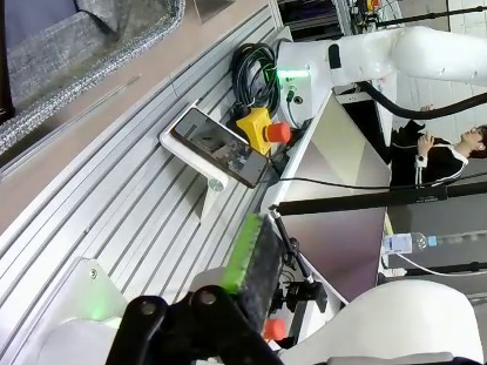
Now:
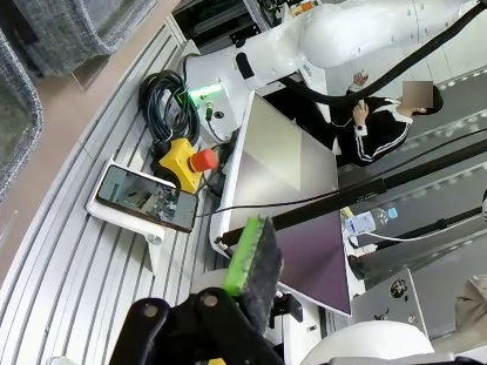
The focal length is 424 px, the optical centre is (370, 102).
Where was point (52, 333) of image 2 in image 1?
[90, 236]
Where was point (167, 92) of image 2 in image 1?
[257, 64]
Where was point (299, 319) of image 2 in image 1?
[322, 310]
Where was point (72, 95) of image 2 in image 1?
[191, 21]
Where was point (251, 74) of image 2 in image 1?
[339, 67]
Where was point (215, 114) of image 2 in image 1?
[295, 98]
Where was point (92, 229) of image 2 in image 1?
[158, 158]
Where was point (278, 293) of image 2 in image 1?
[310, 279]
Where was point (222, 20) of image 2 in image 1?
[309, 25]
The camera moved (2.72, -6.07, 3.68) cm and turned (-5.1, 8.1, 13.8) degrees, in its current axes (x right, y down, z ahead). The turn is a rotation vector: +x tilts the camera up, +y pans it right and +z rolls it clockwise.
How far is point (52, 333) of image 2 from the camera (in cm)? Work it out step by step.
In image 1: (90, 236)
Lens distortion: too large to triangulate
Depth ≈ 31.7 cm
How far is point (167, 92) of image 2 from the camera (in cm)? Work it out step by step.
In image 1: (257, 64)
Lens distortion: too large to triangulate
Depth ≈ 77.2 cm
